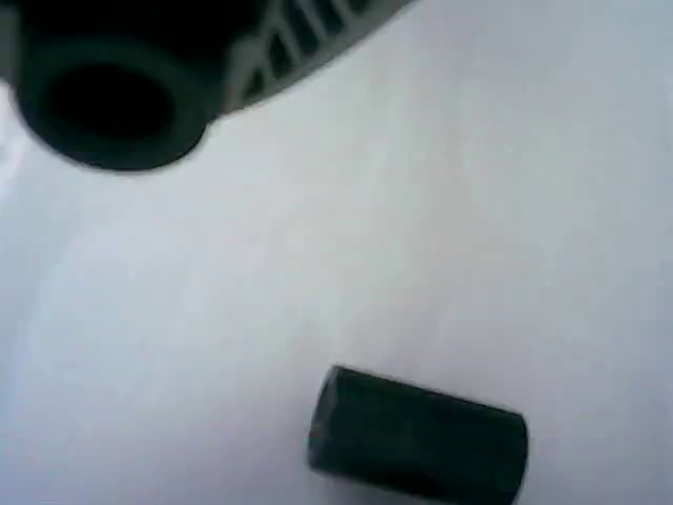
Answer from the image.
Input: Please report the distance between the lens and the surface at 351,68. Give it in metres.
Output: Depth: 0.191 m.
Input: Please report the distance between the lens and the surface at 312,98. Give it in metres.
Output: Depth: 0.195 m.
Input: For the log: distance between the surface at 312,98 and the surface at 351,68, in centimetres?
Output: My estimate is 1.9 cm.
